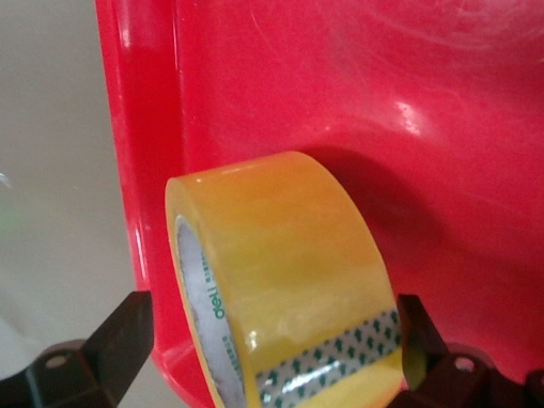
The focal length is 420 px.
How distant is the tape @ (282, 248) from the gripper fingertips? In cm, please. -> 5.2
